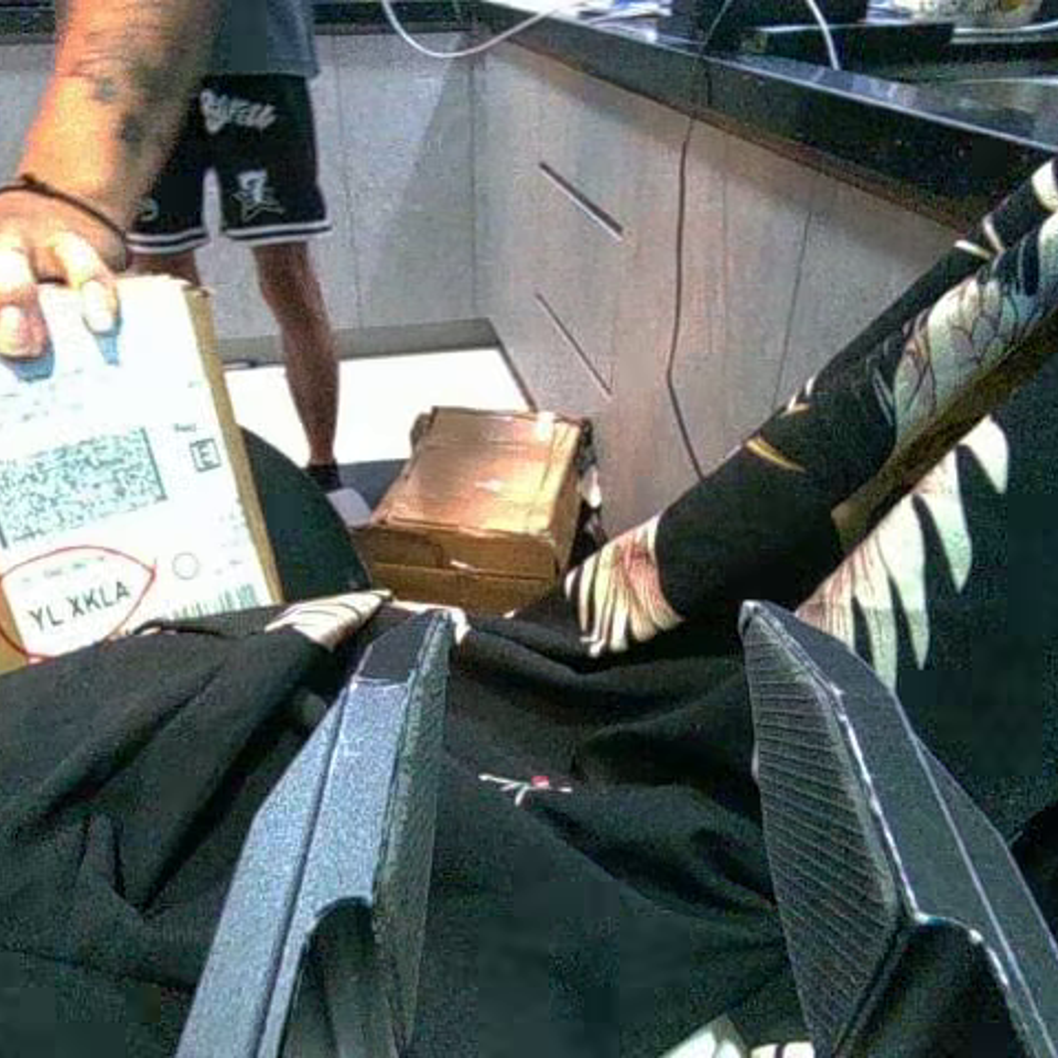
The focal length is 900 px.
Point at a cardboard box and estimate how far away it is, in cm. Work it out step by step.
Pixel: (470, 530)
Opposite edges: (390, 490), (576, 524)
Size in pixels = sqrt((576 - 390)**2 + (524 - 490)**2) = 189 px
Physical size ~ 25.3 cm
Depth = focal length * physical size / size in pixels = 900 * 25.3 / 189 = 120.5 cm
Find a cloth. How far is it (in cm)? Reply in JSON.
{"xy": [250, 133], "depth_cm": 105.0}
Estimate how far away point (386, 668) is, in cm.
9.1
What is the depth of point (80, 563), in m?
0.326
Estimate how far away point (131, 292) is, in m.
0.336
